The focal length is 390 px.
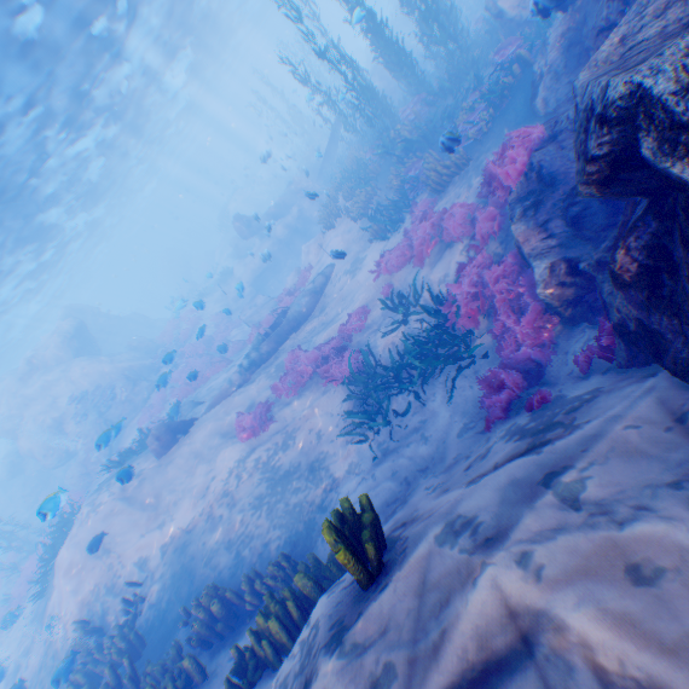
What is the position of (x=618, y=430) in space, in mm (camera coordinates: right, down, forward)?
(2311, 729, 3292)

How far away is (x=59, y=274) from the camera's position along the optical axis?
40.4 m

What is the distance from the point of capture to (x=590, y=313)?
248 inches

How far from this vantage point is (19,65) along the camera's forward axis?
12.9m

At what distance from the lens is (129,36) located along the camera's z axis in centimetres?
1887

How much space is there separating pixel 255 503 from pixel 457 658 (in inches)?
343

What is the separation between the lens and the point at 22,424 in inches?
1055

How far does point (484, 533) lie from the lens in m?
2.91

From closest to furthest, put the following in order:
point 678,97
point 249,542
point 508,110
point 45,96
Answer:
point 678,97 → point 249,542 → point 508,110 → point 45,96

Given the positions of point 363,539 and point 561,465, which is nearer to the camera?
point 561,465

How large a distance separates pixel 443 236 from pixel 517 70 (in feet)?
18.5

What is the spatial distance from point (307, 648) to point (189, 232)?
6949 centimetres

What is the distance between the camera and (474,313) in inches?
336

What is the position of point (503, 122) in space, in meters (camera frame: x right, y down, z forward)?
(4.52, -6.31, 11.00)

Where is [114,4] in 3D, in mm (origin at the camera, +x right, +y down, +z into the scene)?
(-9437, -13945, 15675)

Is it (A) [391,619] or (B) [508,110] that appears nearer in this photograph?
(A) [391,619]

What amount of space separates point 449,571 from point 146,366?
27042mm

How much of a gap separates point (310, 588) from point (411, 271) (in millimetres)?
8979

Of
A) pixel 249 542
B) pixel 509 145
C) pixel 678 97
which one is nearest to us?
pixel 678 97

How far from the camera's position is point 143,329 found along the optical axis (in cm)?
3992

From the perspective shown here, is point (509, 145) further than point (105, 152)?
No

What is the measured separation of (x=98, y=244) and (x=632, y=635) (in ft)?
196

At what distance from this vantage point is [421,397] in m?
8.82
